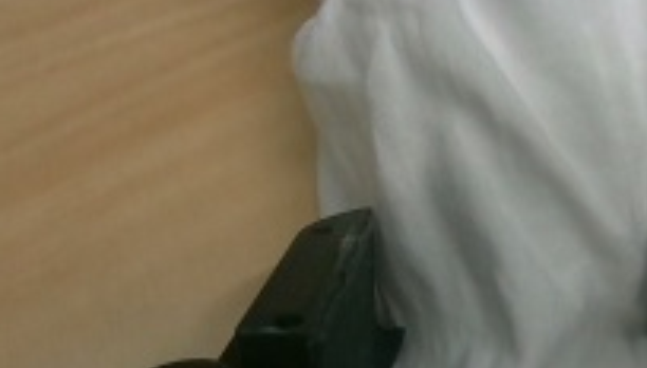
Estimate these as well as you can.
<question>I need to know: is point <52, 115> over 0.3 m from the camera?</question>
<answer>no</answer>
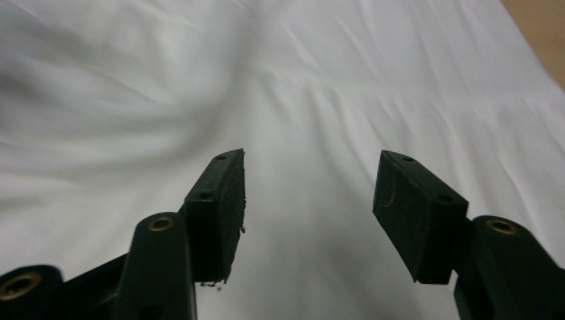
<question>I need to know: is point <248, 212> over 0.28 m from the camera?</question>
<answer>no</answer>
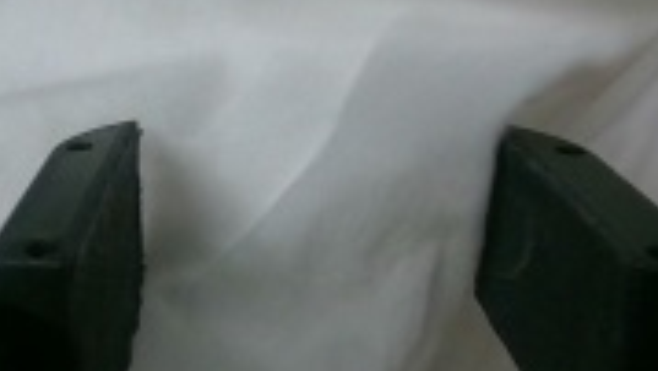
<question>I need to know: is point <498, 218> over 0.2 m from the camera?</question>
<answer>no</answer>
